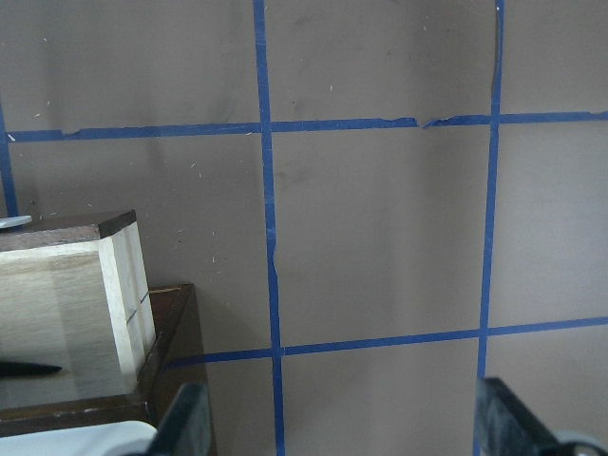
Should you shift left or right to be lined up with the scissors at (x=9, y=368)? Left.
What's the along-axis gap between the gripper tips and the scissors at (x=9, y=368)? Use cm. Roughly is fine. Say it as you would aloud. Fifteen centimetres.
